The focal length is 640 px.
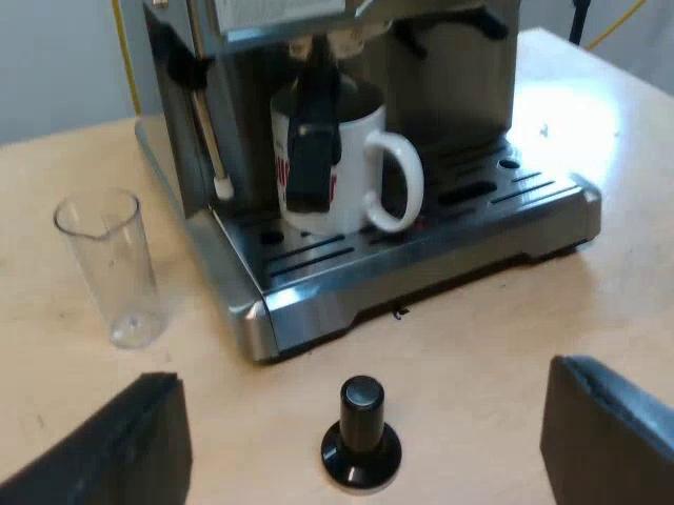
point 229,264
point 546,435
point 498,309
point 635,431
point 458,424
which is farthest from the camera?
point 498,309

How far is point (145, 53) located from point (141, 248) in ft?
0.454

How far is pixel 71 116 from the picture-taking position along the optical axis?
996 millimetres

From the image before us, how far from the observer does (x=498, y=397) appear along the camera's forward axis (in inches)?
17.03

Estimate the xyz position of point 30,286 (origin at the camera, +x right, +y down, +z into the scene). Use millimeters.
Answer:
(-250, 14, 510)

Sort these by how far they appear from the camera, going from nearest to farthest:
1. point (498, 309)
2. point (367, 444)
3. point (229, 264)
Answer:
point (367, 444) < point (229, 264) < point (498, 309)

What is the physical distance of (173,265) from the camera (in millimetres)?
531

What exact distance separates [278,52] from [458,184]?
18.2 cm

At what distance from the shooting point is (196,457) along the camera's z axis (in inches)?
15.61

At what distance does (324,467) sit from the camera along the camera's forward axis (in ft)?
1.263

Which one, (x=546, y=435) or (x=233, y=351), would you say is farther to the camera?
(x=233, y=351)

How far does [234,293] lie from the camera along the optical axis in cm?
43.5

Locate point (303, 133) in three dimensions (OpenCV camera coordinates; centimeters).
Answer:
(-2.1, -6.8, 31.9)

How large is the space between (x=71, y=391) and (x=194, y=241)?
13.5 cm

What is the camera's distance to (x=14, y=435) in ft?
1.335

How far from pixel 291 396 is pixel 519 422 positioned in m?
0.151

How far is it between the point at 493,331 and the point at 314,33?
0.256 metres

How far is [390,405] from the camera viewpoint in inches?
16.79

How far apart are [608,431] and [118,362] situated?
16.19 inches

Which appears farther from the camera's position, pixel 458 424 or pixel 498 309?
pixel 498 309

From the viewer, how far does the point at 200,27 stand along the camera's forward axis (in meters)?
0.311

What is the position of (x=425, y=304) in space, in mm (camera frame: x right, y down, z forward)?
(63, 28, 499)

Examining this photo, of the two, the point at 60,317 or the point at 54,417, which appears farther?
the point at 60,317
